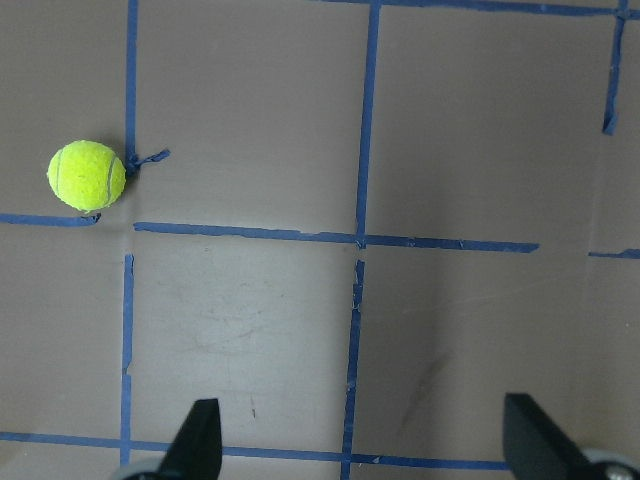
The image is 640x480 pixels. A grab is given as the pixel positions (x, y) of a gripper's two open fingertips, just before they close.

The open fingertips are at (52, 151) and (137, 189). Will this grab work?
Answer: Yes

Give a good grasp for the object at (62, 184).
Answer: [[90, 220], [94, 131]]

